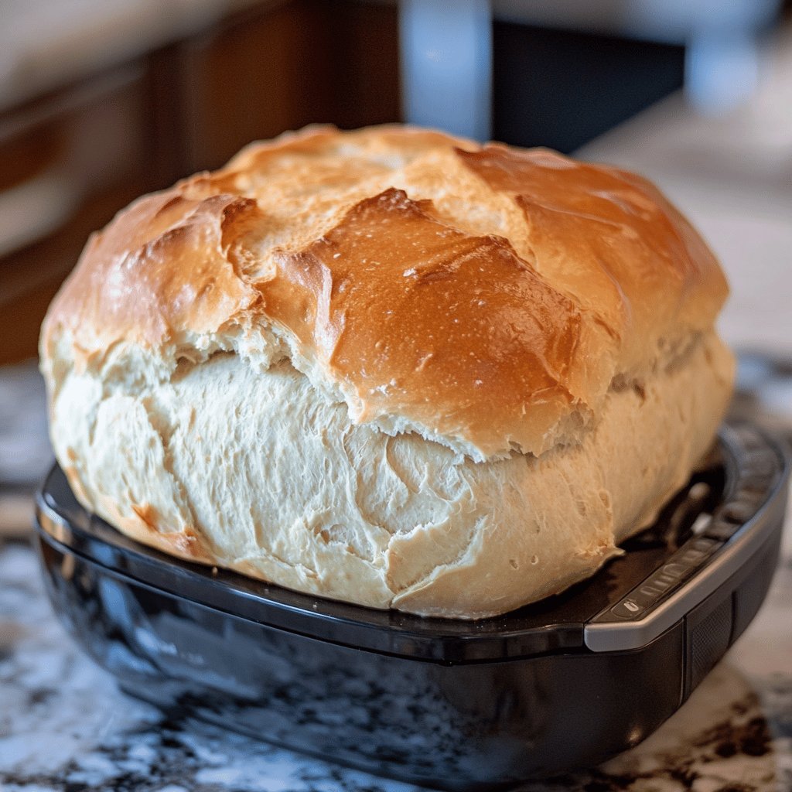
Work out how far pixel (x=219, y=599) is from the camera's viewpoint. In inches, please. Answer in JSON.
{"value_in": 24.8}

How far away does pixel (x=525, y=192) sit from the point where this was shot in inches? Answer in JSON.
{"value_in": 26.6}

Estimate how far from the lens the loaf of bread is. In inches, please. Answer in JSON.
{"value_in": 23.6}

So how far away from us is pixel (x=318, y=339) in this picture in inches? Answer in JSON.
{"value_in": 24.3}

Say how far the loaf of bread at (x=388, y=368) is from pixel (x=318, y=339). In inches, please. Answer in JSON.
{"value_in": 1.2}

